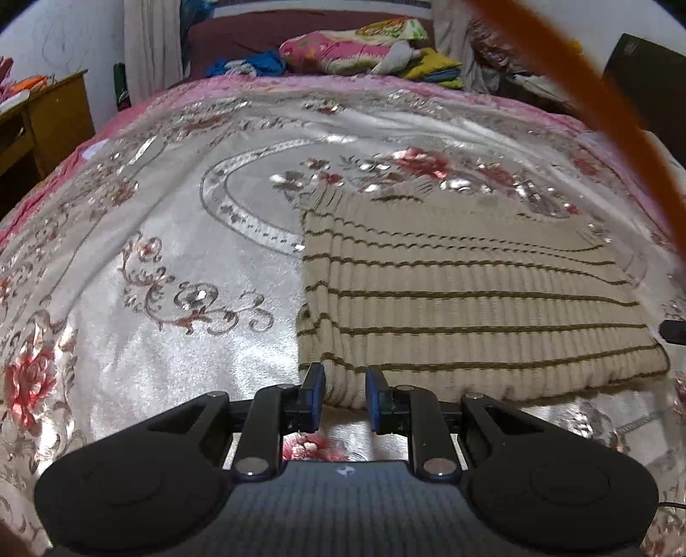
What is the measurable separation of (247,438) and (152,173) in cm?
49.1

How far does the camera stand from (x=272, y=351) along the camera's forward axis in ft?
0.69

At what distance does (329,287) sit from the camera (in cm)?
22.6

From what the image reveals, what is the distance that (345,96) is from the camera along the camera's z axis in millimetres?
696

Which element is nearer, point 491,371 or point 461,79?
point 491,371

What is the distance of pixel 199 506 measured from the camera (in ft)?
0.14

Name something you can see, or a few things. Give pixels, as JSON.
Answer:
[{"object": "orange strap", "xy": [600, 112]}, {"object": "wooden desk", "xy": [47, 116]}]

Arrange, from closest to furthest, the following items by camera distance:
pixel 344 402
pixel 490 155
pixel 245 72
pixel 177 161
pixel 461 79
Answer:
pixel 344 402, pixel 177 161, pixel 490 155, pixel 245 72, pixel 461 79

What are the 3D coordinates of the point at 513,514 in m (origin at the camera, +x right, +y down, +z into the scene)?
(0.030, 0.039, 0.041)

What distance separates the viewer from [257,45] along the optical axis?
1470mm

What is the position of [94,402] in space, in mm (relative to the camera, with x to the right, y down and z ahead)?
(-189, 79, 176)

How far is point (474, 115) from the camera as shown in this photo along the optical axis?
698 mm

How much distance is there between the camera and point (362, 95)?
28.08 inches

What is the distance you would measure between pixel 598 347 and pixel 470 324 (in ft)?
0.42

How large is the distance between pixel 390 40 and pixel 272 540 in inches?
75.54

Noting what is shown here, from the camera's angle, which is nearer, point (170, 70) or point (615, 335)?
point (615, 335)

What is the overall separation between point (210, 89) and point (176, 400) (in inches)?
42.04

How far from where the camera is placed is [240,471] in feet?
0.19
